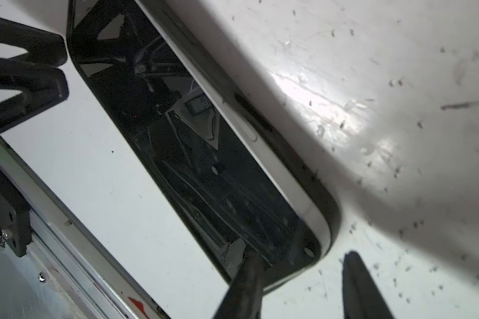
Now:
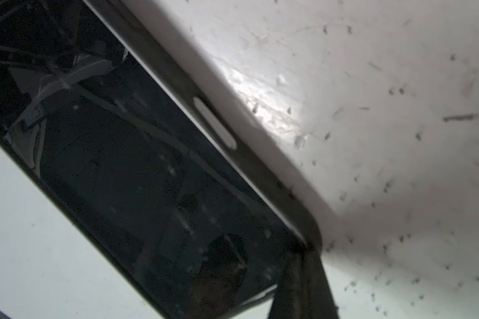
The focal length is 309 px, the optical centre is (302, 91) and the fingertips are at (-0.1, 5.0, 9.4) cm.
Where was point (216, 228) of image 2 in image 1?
[249, 210]
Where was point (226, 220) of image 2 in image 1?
[256, 203]
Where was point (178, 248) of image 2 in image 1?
[229, 224]
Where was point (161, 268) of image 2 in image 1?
[221, 239]
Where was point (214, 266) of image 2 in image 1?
[253, 244]
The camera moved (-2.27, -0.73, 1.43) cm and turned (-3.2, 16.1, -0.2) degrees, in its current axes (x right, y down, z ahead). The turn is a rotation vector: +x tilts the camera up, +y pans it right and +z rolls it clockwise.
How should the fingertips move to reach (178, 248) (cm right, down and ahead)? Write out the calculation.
In image 1: (229, 224)
Lens distortion: small
Without the rotation = (229, 224) rotated by (3.2, -16.1, 0.2) degrees = (131, 217)
Disparity in x = 131 - 178 = -47 px
Pixels from centre = 131 - 302 = -171 px
Depth = (focal length × move right - pixels from centre × move ahead) / disparity = (309 × (-2.27) - (-171) × 1.43) / (-47) = (-701.43 - (-244.53)) / (-47) = -456.9 / (-47) = 9.7 cm
Right of the camera ≈ -3.9 cm
Down from the camera ≈ 4.6 cm
From the fingertips = (right, down, depth) - fingertips = (-3.9, 4.6, 9.7) - (-0.1, 5.0, 9.4) = (-3.8, -0.4, 0.3) cm
Between the fingers? maybe
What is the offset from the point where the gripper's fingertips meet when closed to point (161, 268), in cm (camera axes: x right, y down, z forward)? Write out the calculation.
In image 1: (221, 239)
Lens distortion: small
Without the rotation = (221, 239) rotated by (3.2, -16.1, 0.2) degrees = (121, 234)
Disparity in x = 121 - 161 = -40 px
Pixels from centre = 121 - 302 = -181 px
Depth = (focal length × move right - pixels from centre × move ahead) / disparity = (309 × (-2.27) - (-181) × 1.43) / (-40) = (-701.43 - (-258.83)) / (-40) = -442.6 / (-40) = 11.1 cm
Right of the camera ≈ -5.1 cm
Down from the camera ≈ 6.0 cm
From the fingertips = (right, down, depth) - fingertips = (-5.1, 6.0, 11.1) - (-0.1, 5.0, 9.4) = (-5.0, 1.0, 1.7) cm
Between the fingers? maybe
